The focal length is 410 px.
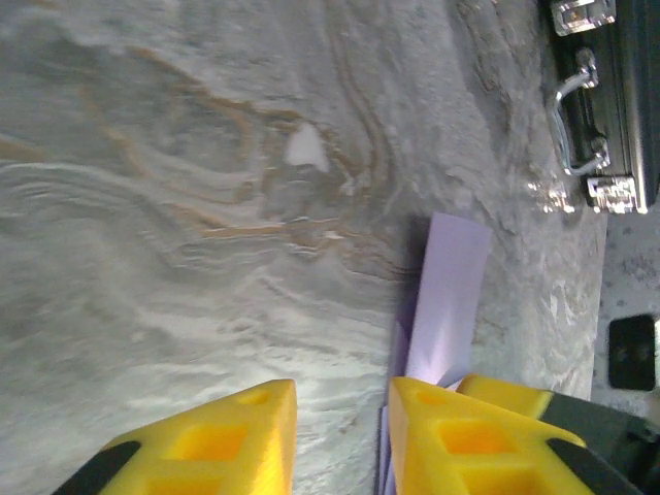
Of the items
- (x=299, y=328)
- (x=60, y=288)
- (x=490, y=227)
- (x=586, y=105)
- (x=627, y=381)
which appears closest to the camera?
(x=60, y=288)

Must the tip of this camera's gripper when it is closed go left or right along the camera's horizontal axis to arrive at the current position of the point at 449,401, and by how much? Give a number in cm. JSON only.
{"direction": "right", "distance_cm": 2.0}

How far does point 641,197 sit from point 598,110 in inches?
4.72

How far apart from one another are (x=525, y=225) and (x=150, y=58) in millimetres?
312

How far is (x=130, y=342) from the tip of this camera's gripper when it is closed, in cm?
6.4

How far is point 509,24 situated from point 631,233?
1.620 ft

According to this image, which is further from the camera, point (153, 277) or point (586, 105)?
point (586, 105)

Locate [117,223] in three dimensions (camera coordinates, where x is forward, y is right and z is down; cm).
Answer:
(11.0, -6.0, -0.7)

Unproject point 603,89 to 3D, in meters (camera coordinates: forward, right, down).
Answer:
(0.347, 0.233, -0.138)

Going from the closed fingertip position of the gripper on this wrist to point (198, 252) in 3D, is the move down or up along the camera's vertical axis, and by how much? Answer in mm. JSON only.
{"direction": "up", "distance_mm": 34}

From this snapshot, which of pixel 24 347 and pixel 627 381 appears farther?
pixel 627 381

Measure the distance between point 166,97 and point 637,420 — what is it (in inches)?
9.02

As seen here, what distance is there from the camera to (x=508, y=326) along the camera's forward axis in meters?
0.329

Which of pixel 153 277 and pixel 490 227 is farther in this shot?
pixel 490 227

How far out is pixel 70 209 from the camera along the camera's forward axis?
0.102m

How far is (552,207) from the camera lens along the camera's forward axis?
38.6 centimetres

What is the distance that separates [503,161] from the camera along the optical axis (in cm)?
29.6

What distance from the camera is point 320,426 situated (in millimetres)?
175

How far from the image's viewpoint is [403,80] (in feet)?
0.655

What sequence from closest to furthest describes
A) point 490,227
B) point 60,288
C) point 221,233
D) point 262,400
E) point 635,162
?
point 262,400, point 60,288, point 221,233, point 490,227, point 635,162

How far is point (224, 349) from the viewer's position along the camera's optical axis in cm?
13.8

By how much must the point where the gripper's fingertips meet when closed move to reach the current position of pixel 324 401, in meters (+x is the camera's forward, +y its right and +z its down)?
(0.084, -0.006, 0.032)

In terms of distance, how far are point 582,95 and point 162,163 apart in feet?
1.252

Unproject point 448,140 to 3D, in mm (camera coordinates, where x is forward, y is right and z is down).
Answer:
(235, 66, -63)

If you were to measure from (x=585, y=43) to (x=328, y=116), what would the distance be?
0.283m

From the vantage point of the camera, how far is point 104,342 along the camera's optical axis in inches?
4.34

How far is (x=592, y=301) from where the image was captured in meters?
0.544
